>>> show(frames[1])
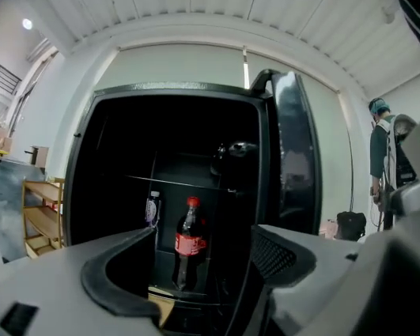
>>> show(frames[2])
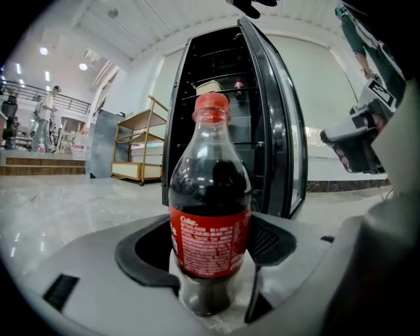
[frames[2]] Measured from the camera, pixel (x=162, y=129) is 114.6 centimetres away.
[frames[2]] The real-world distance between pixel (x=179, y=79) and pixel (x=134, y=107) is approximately 150.8 centimetres.
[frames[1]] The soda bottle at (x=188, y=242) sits 24.0 centimetres from the camera.
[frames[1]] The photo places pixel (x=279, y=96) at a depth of 14.1 centimetres.
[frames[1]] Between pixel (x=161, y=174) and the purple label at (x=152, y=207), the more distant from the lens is pixel (x=161, y=174).
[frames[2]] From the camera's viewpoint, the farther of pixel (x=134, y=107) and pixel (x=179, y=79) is pixel (x=134, y=107).
